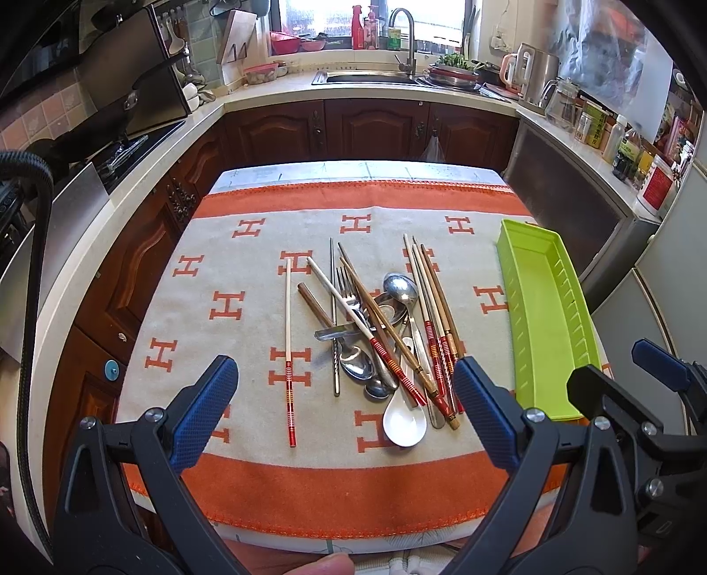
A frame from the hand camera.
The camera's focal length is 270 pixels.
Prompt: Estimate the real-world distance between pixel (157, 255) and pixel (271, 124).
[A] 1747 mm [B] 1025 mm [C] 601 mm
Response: [C]

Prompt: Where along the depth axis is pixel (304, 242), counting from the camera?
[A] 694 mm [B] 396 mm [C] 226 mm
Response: [B]

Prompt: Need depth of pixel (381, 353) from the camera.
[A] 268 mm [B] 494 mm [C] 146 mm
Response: [A]

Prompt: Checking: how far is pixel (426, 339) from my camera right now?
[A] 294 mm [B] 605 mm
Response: [A]

